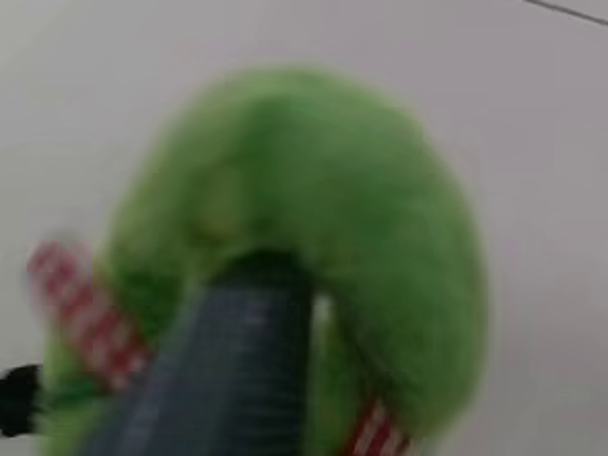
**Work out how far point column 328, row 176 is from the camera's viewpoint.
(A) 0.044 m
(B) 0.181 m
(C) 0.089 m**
C

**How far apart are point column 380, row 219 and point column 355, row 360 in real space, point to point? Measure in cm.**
1.9 cm.

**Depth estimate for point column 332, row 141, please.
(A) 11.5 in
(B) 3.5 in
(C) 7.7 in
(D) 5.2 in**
B

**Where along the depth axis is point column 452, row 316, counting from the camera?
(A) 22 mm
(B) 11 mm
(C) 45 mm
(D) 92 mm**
D

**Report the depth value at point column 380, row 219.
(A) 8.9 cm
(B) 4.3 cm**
A

